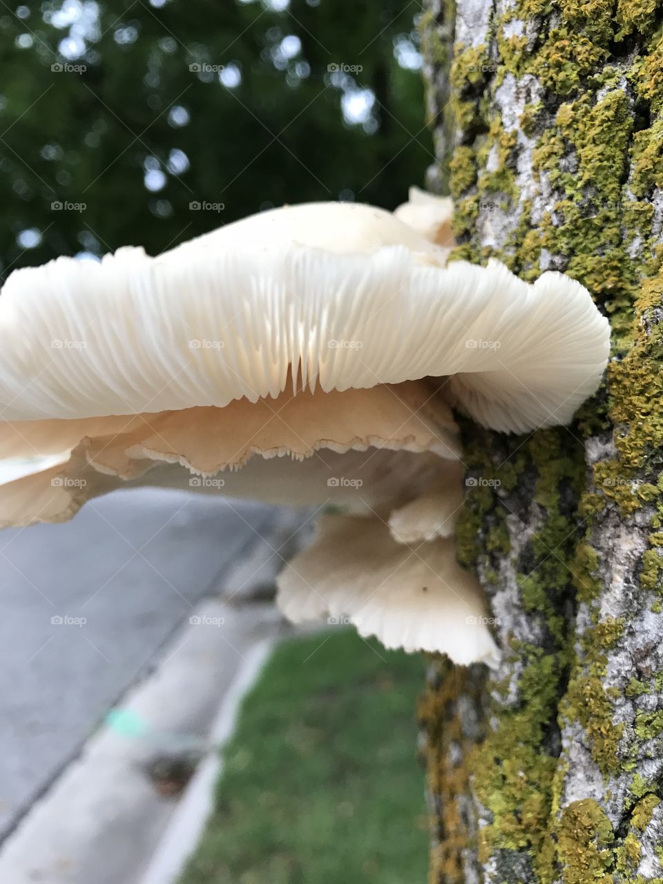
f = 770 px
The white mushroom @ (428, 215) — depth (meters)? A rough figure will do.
0.28 meters.
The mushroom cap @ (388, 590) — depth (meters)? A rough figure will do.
0.23 meters.
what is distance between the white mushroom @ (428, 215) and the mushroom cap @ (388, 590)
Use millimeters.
140 millimeters.
